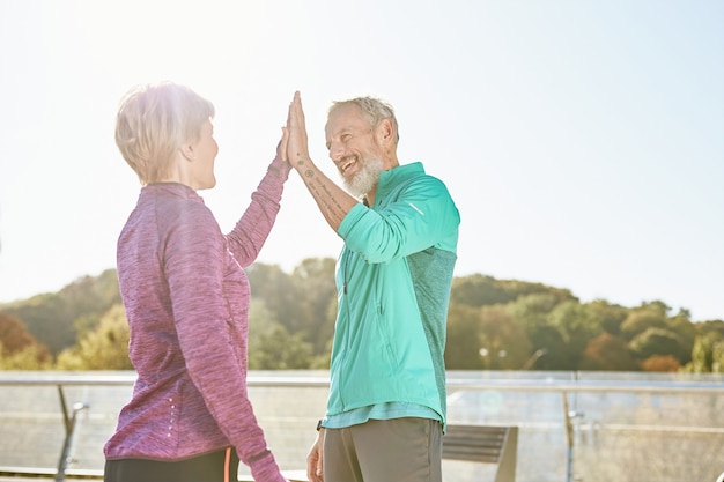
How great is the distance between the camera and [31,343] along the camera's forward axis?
90.9 feet

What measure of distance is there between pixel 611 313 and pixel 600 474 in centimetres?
2392

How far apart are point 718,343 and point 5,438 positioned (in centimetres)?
2419

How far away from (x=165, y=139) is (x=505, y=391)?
3.51 metres

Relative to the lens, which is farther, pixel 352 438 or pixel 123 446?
pixel 352 438

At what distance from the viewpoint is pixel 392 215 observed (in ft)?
5.97

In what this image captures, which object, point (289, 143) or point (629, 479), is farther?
point (629, 479)

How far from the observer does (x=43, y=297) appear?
29.1m

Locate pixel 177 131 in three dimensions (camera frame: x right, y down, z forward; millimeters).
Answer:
(-312, -186, 1378)

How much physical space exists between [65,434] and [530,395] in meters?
2.91

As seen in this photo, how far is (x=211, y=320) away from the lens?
4.15 feet

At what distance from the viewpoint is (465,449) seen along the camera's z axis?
4.40m

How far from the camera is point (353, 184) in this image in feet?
7.10

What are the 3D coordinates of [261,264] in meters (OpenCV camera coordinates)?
(-3.36, 0.78, 27.38)

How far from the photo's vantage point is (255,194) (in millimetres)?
2010

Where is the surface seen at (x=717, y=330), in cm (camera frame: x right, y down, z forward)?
(1132, 283, 2594)

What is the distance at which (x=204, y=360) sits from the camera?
49.0 inches

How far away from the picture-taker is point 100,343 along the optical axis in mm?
26938

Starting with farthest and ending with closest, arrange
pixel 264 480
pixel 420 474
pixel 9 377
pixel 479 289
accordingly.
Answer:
pixel 479 289 > pixel 9 377 > pixel 420 474 > pixel 264 480

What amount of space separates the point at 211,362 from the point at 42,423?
4.59 m

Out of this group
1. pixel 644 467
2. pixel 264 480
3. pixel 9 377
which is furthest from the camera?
pixel 9 377

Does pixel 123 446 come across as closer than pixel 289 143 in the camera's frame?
Yes

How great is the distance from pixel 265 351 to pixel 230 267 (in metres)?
24.8
